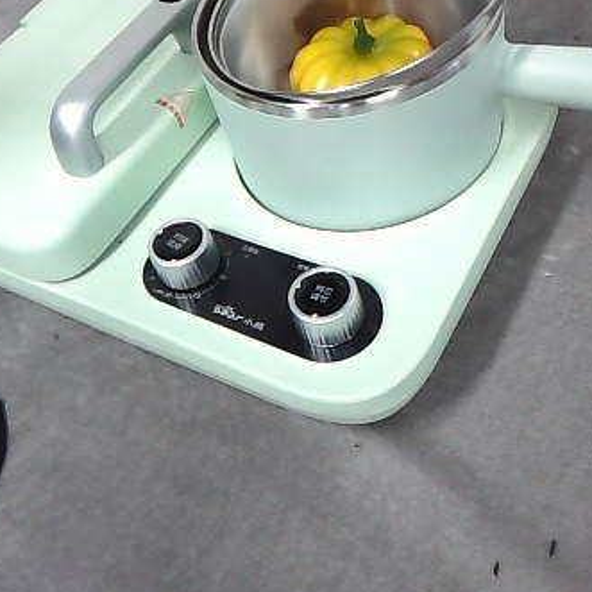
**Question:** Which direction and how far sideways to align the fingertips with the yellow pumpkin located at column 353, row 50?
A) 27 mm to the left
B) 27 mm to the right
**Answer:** B) 27 mm to the right

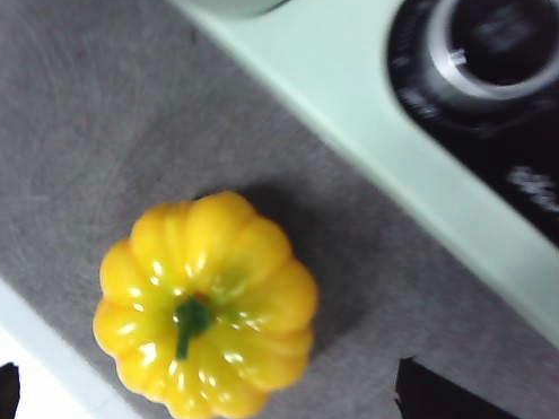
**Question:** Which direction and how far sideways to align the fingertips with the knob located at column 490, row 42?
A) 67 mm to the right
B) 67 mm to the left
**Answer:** A) 67 mm to the right

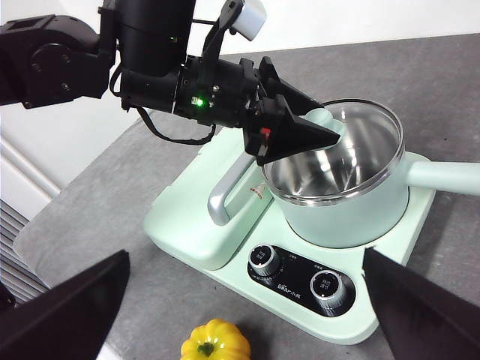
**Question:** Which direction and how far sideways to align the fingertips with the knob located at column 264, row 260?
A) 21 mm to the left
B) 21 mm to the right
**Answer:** B) 21 mm to the right

